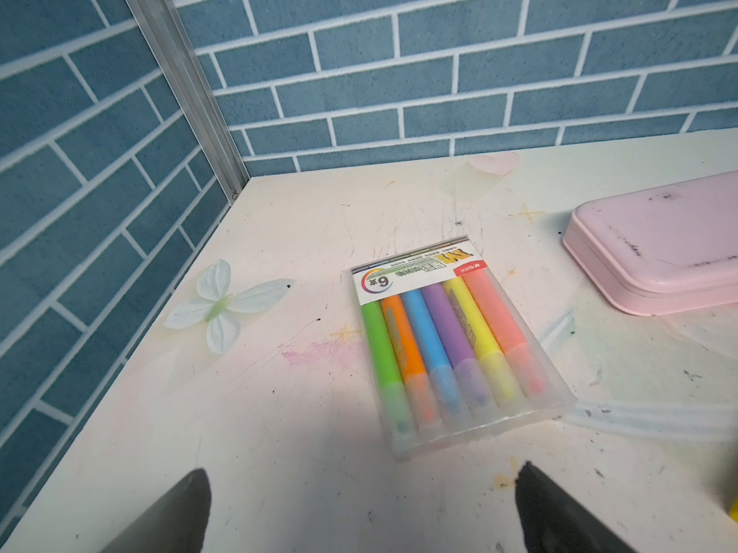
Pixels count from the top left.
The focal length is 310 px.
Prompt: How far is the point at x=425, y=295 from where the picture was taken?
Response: 22.6 cm

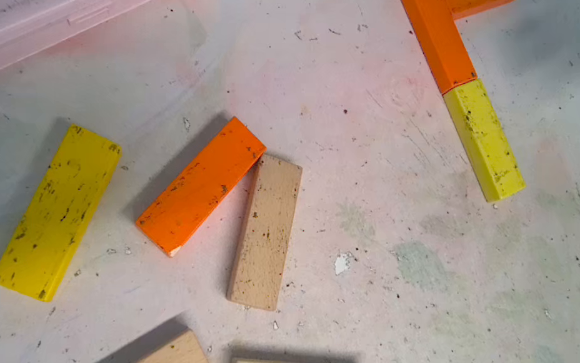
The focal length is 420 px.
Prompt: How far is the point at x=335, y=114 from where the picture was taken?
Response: 30.8 cm

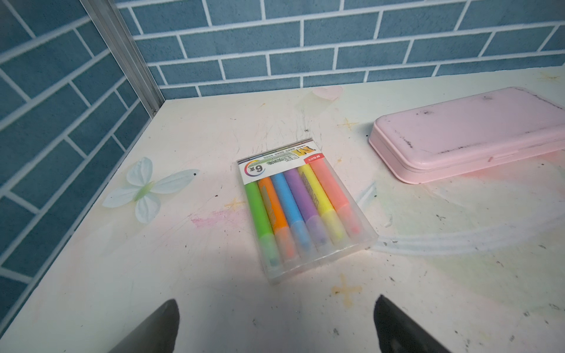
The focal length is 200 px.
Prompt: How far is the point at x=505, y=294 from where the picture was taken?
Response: 14.6 cm

